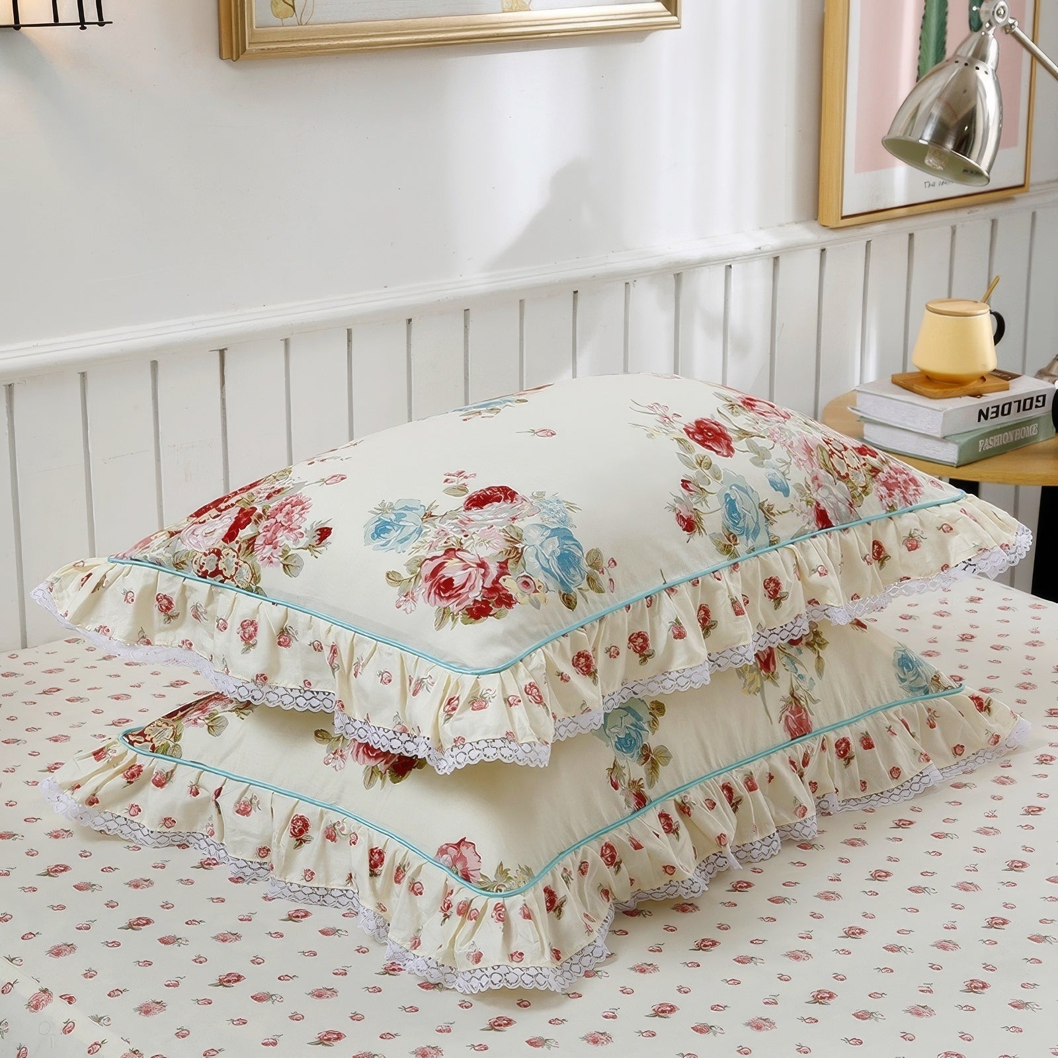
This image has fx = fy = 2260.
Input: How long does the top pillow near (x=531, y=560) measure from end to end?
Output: Measured end to end, the top pillow near (x=531, y=560) is approximately 0.73 m.
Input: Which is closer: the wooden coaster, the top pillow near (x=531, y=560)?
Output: In this photo, of the wooden coaster and the top pillow near (x=531, y=560), the one closer to the camera is the top pillow.
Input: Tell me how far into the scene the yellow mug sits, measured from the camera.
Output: The yellow mug appears at a camera distance of 2.58 m.
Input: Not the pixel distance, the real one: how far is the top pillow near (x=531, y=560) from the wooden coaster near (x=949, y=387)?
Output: The straight-line distance between the top pillow near (x=531, y=560) and the wooden coaster near (x=949, y=387) is 1.11 m.
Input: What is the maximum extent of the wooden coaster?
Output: The true length of the wooden coaster, not its pixel size, is 0.13 m.
